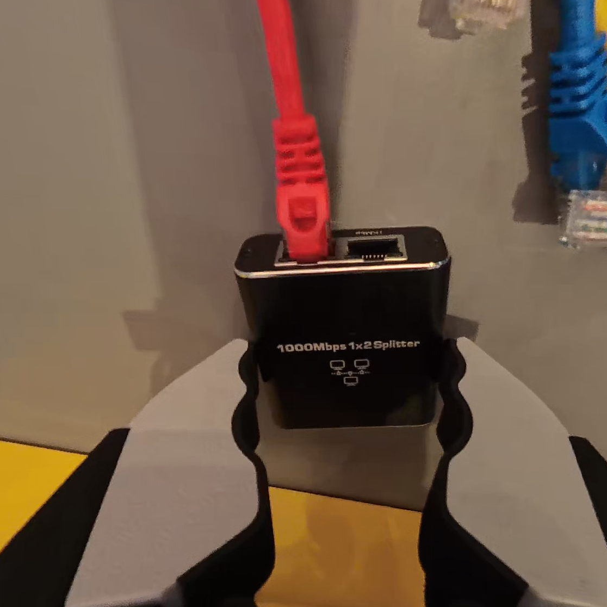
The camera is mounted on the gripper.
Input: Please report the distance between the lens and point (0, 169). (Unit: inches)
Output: 5 inches
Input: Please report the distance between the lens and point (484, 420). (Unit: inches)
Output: 3 inches
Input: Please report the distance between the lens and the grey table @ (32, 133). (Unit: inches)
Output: 5 inches
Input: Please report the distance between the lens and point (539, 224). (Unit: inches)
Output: 4 inches
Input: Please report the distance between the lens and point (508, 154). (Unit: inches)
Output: 4 inches
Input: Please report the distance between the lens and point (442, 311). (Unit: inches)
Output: 4 inches
